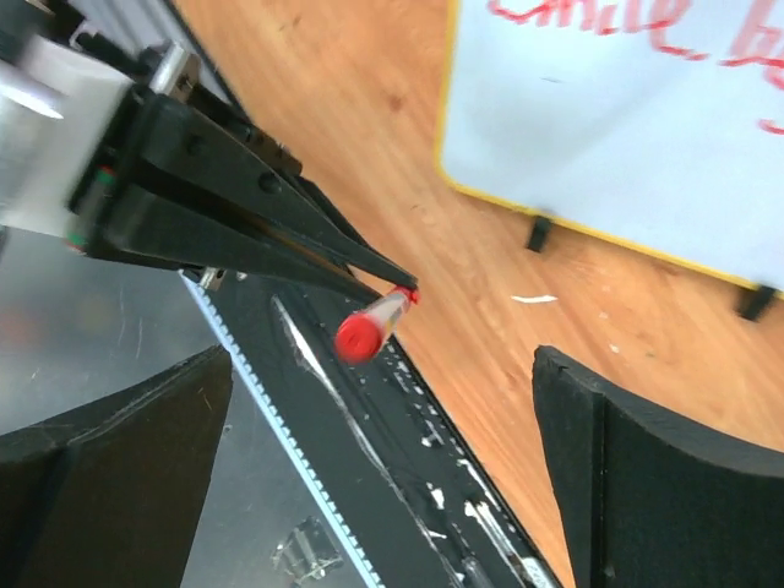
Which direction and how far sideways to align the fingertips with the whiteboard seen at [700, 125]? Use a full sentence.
I need to move sideways to line up with the whiteboard seen at [700, 125], and the move is 17.8cm right.

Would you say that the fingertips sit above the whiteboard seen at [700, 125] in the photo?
No.

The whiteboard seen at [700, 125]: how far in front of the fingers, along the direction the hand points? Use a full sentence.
The along-axis distance from the fingertips to the whiteboard seen at [700, 125] works out to 18.9cm.

